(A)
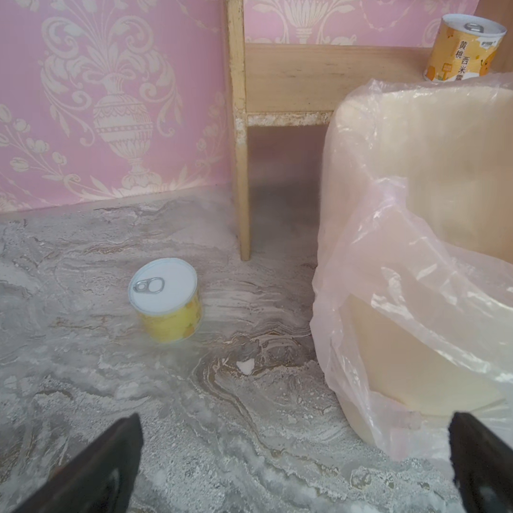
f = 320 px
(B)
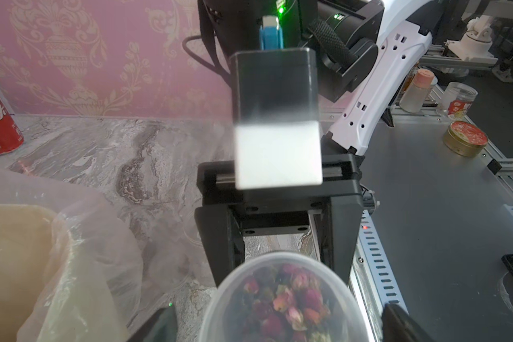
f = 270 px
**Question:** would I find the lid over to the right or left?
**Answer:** right

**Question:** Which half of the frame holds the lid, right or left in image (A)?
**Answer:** left

